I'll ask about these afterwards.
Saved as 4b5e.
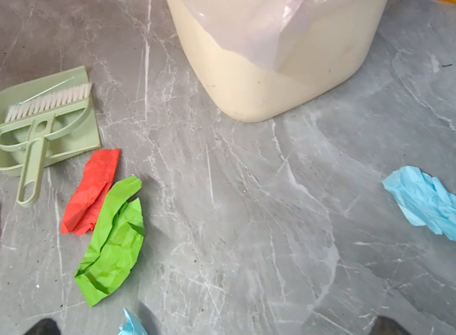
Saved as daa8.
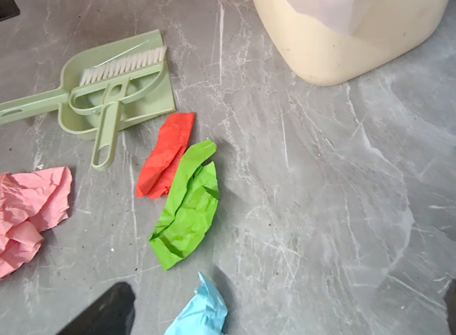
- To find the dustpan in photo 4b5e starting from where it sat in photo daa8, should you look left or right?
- Left.
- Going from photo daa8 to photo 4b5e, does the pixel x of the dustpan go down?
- Yes.
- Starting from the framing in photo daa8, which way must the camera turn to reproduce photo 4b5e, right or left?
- Right.
